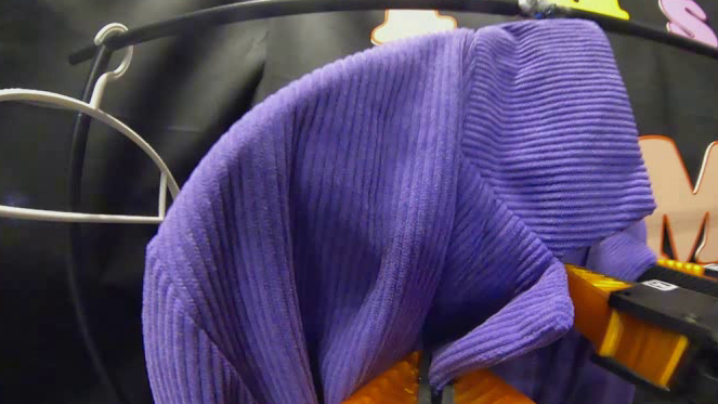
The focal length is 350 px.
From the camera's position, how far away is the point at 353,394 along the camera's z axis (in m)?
0.100

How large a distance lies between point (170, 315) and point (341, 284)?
5.5 cm

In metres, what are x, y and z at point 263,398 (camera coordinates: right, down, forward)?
(-0.036, 0.073, 0.095)

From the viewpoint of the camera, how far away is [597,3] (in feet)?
1.657

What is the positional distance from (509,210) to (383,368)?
7.8 centimetres

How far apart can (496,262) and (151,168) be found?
1.606 feet

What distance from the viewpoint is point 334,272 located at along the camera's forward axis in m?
0.108

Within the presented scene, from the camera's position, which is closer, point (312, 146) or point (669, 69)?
point (312, 146)

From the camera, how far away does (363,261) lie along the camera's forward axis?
107 mm

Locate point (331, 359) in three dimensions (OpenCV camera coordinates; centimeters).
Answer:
(-1.2, 5.9, 10.6)

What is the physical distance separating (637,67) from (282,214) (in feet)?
2.457

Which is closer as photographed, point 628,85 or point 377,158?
point 377,158

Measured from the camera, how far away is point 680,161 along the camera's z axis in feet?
1.406

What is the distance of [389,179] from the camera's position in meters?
0.105

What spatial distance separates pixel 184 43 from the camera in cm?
45.4

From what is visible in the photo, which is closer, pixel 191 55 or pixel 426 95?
pixel 426 95

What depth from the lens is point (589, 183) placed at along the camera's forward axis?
0.101 metres

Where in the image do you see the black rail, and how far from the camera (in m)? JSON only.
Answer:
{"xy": [350, 1], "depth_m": 0.203}
